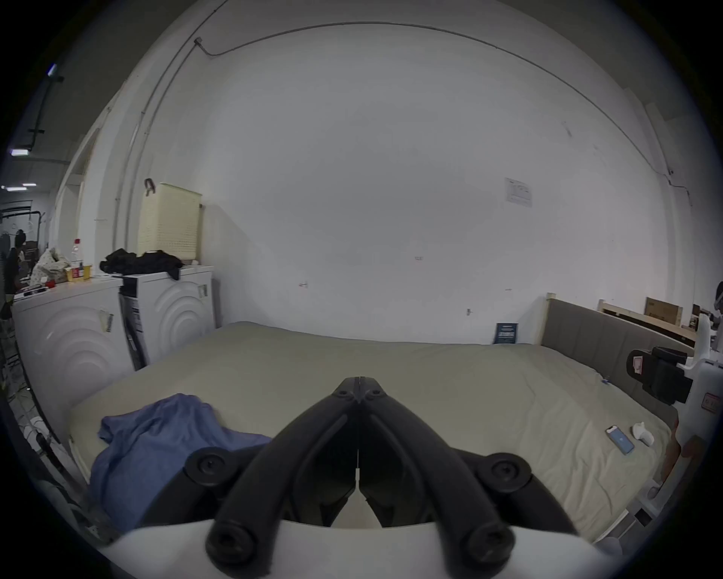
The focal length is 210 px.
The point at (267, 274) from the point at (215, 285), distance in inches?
Approx. 17.3 in.
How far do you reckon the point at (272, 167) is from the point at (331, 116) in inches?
Approx. 19.4 in.
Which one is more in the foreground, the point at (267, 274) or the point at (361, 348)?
The point at (361, 348).
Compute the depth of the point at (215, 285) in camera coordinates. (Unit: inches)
Approx. 48.8 in.
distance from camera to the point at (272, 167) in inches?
Approx. 43.6 in.
